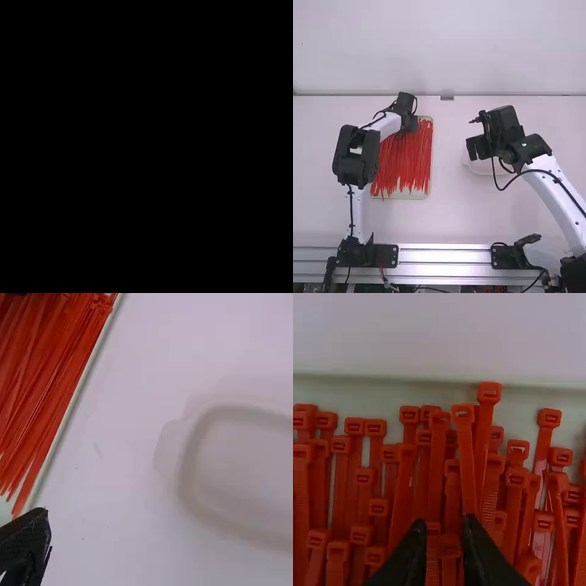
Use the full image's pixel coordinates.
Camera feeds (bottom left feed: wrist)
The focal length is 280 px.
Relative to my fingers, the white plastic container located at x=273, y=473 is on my right.
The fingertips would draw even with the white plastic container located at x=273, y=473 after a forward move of 184 mm.
